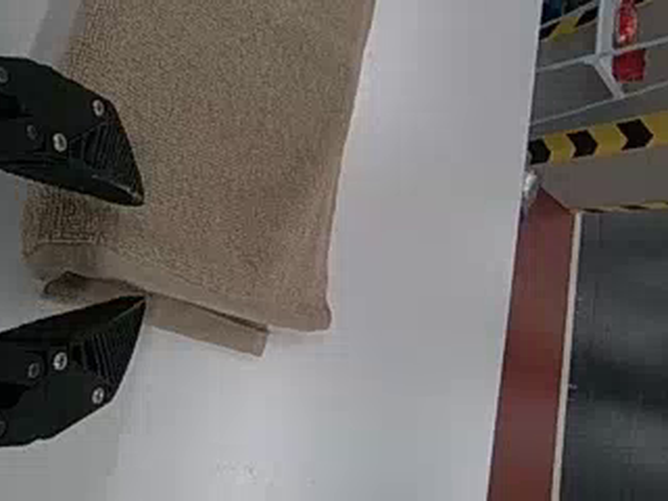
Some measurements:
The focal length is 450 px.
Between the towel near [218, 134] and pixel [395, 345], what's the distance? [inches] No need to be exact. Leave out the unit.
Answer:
8
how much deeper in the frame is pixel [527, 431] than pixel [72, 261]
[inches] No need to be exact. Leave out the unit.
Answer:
85
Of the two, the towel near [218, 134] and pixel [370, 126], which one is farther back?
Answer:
pixel [370, 126]
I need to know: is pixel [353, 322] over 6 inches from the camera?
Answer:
Yes.
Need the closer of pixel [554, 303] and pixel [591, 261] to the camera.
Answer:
pixel [554, 303]
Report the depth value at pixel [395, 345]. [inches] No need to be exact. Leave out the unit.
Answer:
14
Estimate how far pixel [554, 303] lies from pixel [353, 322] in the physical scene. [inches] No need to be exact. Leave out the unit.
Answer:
103
